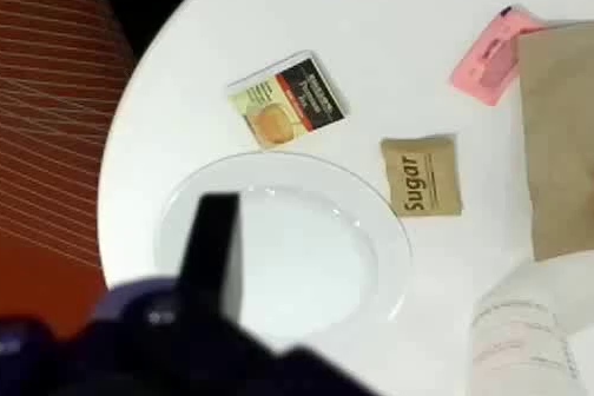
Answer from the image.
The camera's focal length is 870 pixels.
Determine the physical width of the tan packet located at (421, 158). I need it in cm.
Around 4.6 centimetres across.
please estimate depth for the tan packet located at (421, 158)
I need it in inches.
I'd say 22.6 inches.
